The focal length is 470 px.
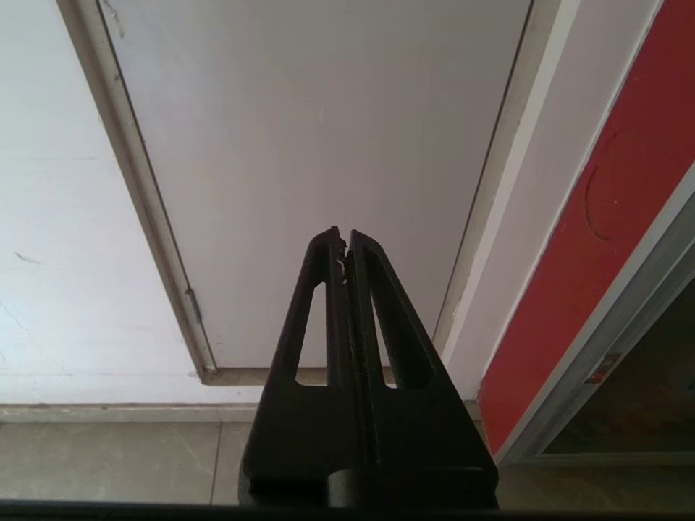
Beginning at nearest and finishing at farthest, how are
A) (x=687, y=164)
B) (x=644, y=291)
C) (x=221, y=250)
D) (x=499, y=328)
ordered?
(x=687, y=164), (x=644, y=291), (x=221, y=250), (x=499, y=328)

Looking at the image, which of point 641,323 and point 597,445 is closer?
point 641,323

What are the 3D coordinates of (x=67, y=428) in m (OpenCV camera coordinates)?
(-0.758, 0.454, 1.199)

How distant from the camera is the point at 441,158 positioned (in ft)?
2.37

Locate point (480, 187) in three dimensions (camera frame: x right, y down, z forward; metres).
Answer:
(0.209, -0.117, 0.774)

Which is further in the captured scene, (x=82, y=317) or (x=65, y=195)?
(x=82, y=317)

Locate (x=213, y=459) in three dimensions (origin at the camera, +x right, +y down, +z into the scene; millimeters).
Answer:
(-345, 510, 1172)

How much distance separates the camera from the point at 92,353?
99.9cm

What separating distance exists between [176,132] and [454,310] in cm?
64.2

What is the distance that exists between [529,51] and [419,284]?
45.6cm

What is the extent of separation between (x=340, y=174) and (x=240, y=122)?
0.17 meters

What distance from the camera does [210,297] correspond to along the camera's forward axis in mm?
934

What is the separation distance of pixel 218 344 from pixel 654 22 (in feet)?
3.04

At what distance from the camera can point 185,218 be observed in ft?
2.54

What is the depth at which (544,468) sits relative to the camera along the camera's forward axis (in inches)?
47.02

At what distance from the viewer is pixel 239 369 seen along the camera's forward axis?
114.0 cm

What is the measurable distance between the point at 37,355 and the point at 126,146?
63.8 cm

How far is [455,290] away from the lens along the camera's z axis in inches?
37.53

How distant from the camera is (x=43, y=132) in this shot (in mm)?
602

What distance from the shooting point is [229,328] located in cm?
101.3

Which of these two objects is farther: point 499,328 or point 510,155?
point 499,328

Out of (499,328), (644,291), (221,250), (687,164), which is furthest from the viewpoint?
(499,328)

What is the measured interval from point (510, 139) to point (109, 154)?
57.6 centimetres
